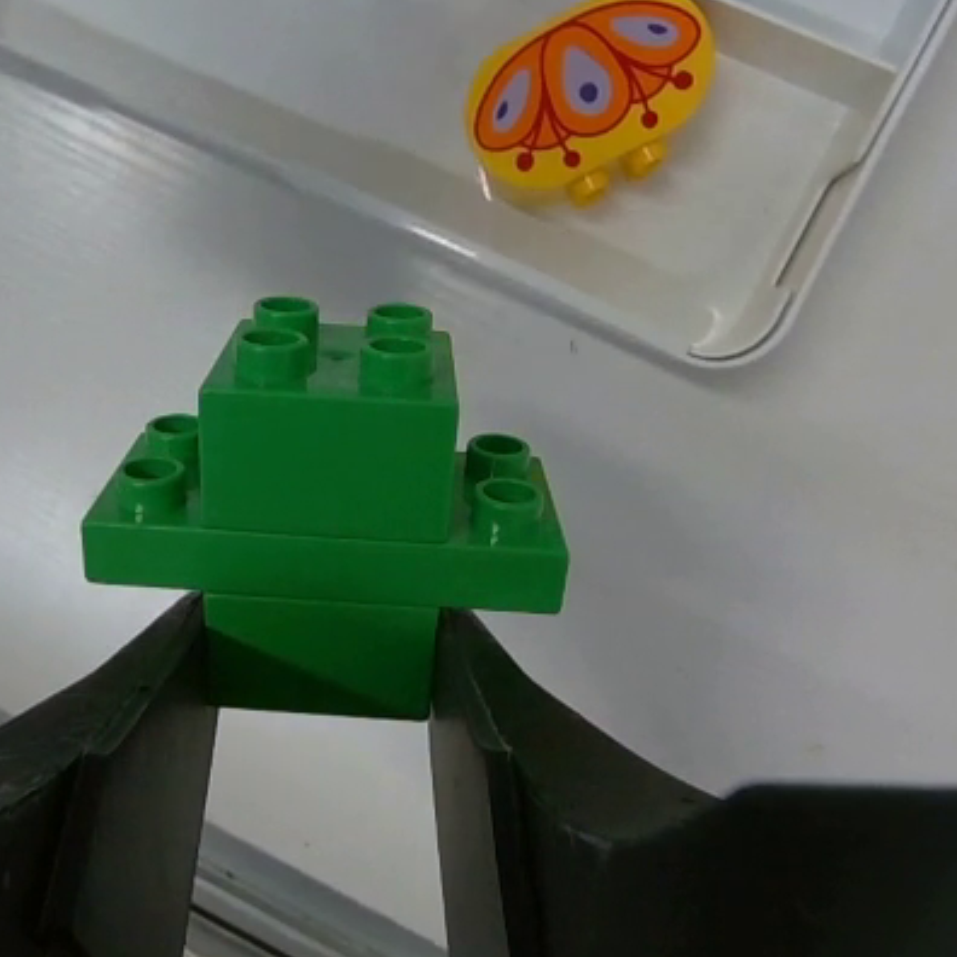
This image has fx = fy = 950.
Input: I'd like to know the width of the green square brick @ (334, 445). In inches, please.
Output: Maybe 1.2 inches.
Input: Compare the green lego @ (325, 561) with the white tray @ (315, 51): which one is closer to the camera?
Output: The green lego, I think.
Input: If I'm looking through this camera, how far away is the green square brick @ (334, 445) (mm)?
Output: That's 116 millimetres.
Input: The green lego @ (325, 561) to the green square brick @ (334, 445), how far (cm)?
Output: Roughly 1.6 centimetres.
